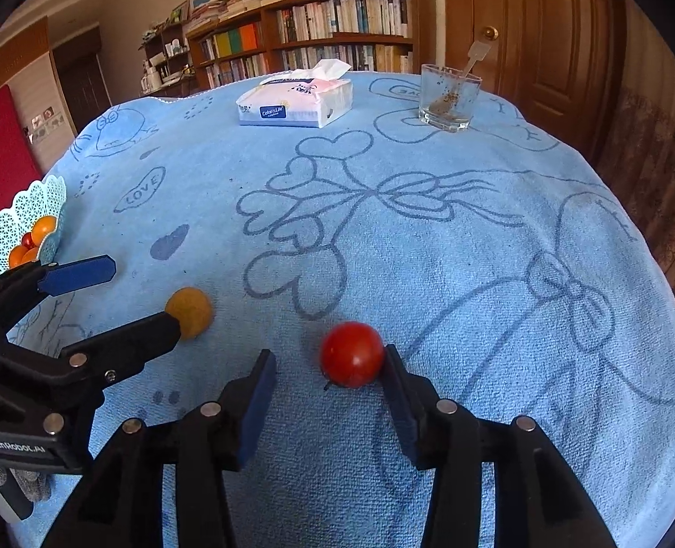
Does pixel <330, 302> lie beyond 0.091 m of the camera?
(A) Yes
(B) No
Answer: A
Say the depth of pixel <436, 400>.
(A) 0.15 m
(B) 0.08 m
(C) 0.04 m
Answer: B
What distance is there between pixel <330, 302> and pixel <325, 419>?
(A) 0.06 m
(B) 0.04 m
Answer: A
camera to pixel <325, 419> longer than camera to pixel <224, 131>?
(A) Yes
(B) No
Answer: B
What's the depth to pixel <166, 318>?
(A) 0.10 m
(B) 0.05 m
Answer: A
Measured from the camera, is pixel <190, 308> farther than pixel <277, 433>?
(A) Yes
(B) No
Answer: A
